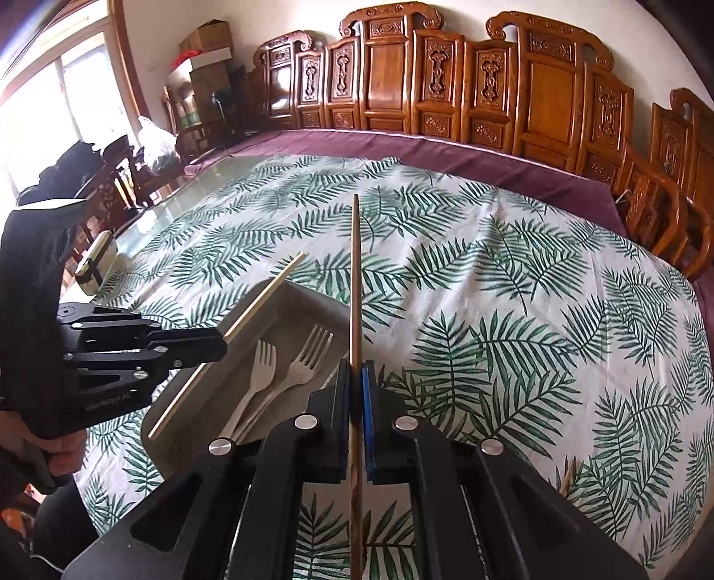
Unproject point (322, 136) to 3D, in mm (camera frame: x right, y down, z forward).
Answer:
(-155, -770, 1114)

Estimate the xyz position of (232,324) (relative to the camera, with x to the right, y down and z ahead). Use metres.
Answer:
(-0.114, 0.021, 0.237)

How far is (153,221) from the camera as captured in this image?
0.568m

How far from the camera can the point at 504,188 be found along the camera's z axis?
24.95 inches

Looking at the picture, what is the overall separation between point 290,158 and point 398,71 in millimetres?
750

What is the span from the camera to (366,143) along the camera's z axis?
95.4 cm

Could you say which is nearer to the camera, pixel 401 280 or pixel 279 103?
pixel 401 280

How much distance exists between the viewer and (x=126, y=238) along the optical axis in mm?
543

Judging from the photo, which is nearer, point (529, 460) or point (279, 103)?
point (529, 460)

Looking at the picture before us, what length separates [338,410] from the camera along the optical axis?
8.7 centimetres

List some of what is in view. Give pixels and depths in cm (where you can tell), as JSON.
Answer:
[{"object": "dark brown chopstick", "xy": [355, 277]}, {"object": "forks", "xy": [263, 362], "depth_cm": 24.5}]

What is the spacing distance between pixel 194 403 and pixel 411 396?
0.667 feet

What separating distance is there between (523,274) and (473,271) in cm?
6.8

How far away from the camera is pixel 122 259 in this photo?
1.547 feet

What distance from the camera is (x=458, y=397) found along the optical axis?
0.214 meters

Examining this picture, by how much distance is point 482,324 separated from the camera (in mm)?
258

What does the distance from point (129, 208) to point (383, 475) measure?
1.647 m

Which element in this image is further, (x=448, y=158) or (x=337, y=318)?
(x=448, y=158)
